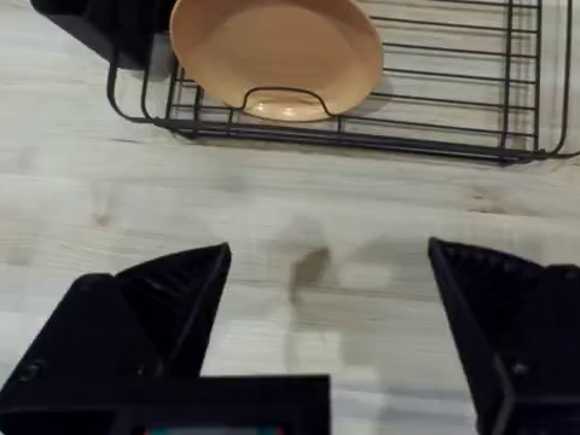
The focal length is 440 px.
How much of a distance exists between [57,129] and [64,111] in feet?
0.069

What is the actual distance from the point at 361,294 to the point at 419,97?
21.2 centimetres

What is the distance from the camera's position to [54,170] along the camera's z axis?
481 mm

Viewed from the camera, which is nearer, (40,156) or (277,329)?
(277,329)

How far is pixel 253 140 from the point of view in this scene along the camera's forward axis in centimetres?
46.3

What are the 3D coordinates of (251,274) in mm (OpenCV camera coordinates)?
(-37, 57, 446)

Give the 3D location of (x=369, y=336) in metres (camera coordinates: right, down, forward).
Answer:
(0.077, 0.116, 0.428)

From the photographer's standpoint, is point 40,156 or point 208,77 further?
point 40,156

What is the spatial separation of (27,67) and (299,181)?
0.325m

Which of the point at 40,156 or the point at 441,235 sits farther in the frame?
the point at 40,156

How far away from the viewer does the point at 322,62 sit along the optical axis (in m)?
0.398

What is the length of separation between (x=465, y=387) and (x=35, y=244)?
45.2cm

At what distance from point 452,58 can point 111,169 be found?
0.376 meters

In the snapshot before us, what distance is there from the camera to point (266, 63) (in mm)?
411

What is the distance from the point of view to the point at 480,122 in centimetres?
44.1

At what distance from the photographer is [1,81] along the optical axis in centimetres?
50.2

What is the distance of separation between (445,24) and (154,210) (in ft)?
1.193

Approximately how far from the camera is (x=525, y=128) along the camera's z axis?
0.436 metres

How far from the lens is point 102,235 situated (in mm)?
467

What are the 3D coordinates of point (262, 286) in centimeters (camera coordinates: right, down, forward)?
(-2.6, 6.9, 44.4)

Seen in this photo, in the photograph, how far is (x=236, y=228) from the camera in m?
0.454
